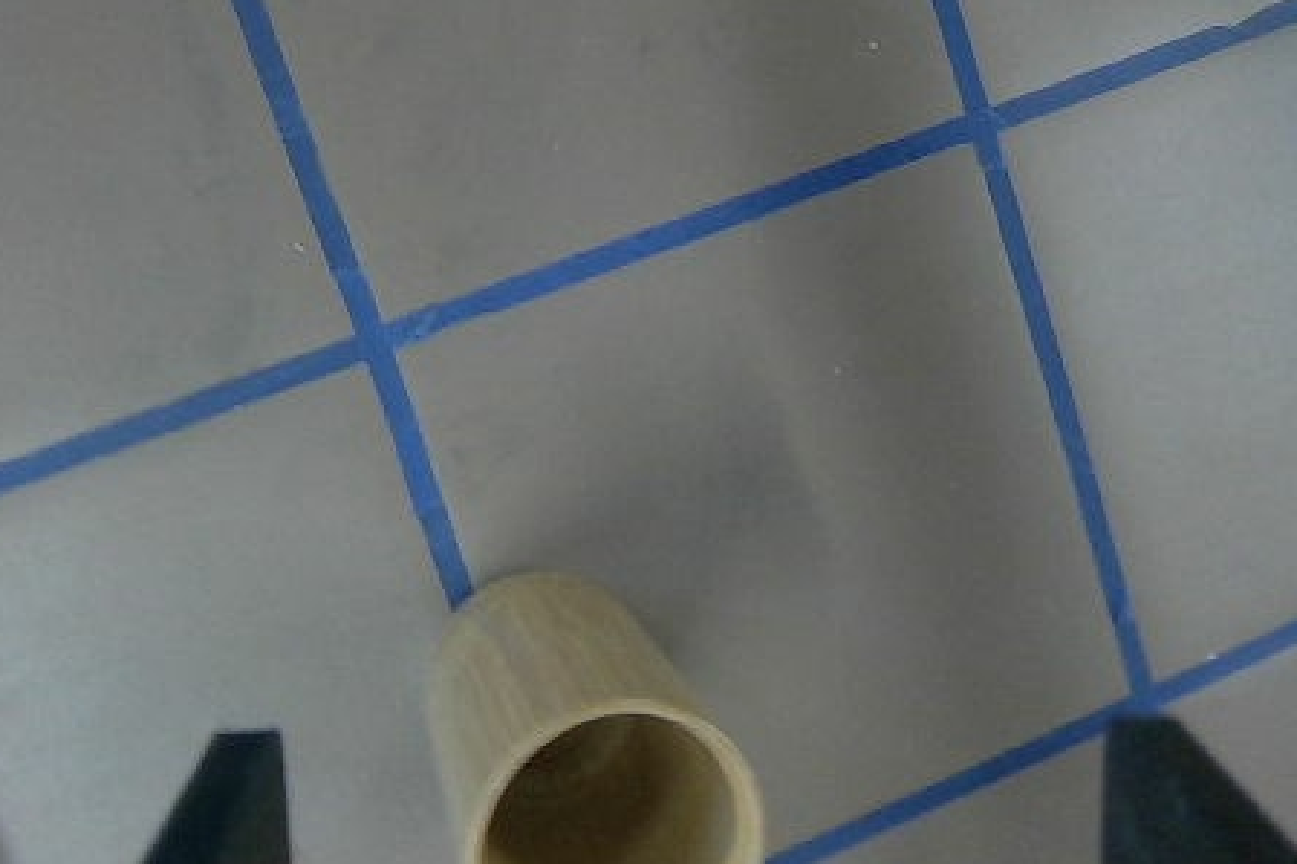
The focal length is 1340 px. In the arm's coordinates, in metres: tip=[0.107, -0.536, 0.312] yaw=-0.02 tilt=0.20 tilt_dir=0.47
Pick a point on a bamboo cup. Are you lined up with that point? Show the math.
Bamboo cup: at (602, 807)
Going straight down, the gripper lands at: (463, 437)
Gap right in the image: about 0.042 m
Gap up in the image: about -0.121 m
Image right, in the arm's axes = (cos(yaw), sin(yaw)) = (cos(-0.02), sin(-0.02)) = (1.000, -0.020)
Image up, in the arm's axes = (-sin(yaw), cos(yaw)) = (0.020, 1.000)
Move = gap right * image right + gap up * image up = 0.042 * (1.000, -0.020) + (-0.121) * (0.020, 1.000) = (0.040, -0.122) m
Goal = tip + move = (0.107, -0.536) + (0.040, -0.122) = (0.147, -0.658) m
Length of the move = sqrt(0.040^2 + (-0.122)^2) = 0.128 m
Lined up (within 0.02 m)? 0.128 >= 0.02, so no
